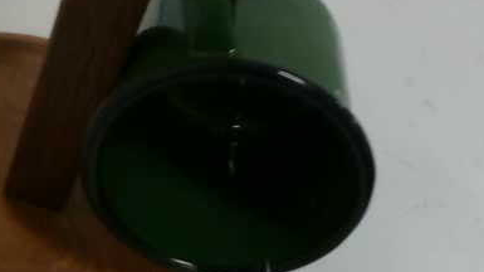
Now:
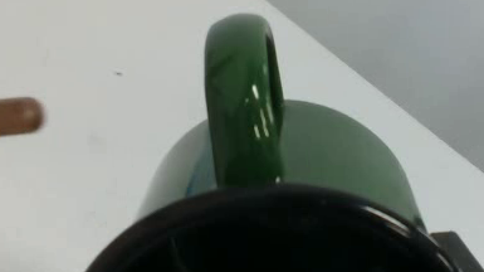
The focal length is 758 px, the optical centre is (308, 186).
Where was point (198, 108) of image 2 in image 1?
[399, 12]
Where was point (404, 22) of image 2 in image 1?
out of view
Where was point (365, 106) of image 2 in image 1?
out of view
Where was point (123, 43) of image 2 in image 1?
out of view
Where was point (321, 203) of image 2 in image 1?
moved
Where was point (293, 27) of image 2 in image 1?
out of view
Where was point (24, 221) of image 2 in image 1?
hidden
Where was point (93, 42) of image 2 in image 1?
out of view
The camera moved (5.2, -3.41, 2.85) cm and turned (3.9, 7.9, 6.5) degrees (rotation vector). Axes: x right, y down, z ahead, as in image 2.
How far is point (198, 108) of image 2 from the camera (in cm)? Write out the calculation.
In image 1: (399, 12)
Lens distortion: small
Without the rotation = (399, 12) rotated by (-3.9, -7.9, -6.5) degrees = (277, 63)
Shift in x = 277 - 198 = 79 px
Pixels from centre = 277 - 308 = -31 px
Depth = (focal length * move right - pixels from centre * move ahead) / shift = (758 * 5.2 - (-31) * 2.85) / 79 = (3941.6 - (-88.35)) / 79 = 4029.95 / 79 = 51.0 cm
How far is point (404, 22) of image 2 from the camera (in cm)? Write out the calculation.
In image 1: out of view, so can't triangulate
Depth: about 102.3 cm
